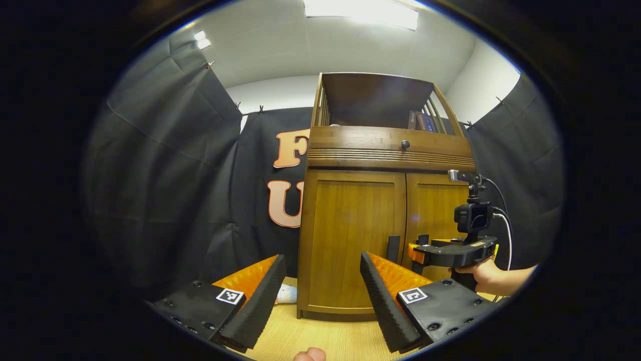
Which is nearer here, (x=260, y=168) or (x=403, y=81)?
(x=403, y=81)

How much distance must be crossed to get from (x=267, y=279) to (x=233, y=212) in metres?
0.971

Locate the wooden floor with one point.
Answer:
(325,336)

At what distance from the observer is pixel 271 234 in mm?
926

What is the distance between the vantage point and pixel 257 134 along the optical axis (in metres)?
1.104

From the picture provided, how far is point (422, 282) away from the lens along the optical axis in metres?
0.072

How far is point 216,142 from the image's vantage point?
0.834 meters

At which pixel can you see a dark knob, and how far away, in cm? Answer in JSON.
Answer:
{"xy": [405, 145], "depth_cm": 39.3}

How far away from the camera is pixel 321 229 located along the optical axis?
400 millimetres

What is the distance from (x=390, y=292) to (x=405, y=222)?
0.355m

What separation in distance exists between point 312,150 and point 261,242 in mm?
814

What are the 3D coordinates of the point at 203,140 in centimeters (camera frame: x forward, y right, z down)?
(71.7, -67.3, -28.1)

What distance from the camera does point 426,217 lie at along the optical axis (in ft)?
1.172

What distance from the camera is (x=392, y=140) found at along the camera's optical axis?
0.421 m

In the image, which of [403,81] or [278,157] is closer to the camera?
[403,81]

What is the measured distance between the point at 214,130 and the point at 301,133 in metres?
0.589

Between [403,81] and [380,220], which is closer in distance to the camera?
[380,220]

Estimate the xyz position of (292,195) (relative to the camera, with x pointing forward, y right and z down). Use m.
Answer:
(0.913, -0.154, 0.077)

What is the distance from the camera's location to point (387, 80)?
1.912 feet
